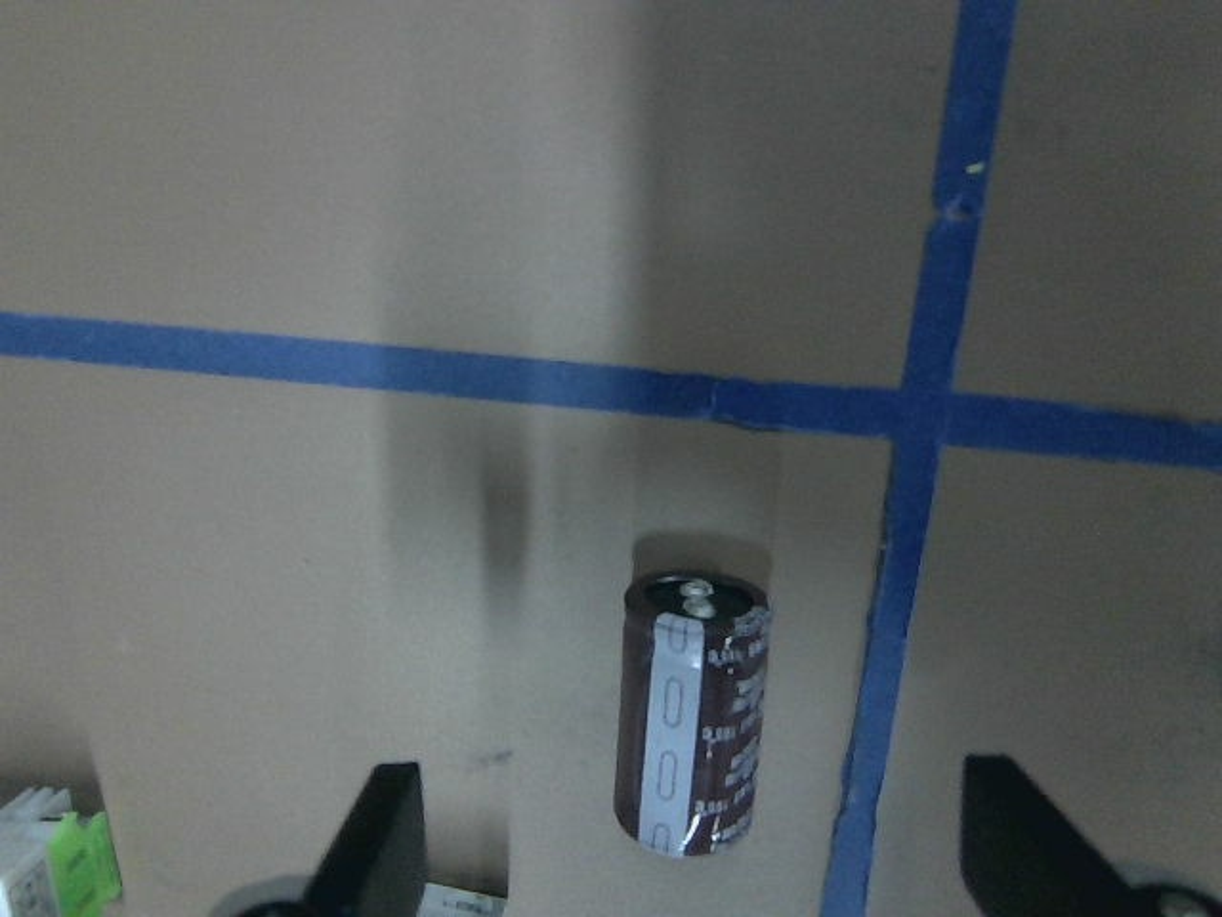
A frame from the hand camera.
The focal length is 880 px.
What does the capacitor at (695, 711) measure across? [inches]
approximately 1.1 in
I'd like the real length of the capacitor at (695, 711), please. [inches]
approximately 2.3 in
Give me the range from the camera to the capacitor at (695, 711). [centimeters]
approximately 16.8 cm
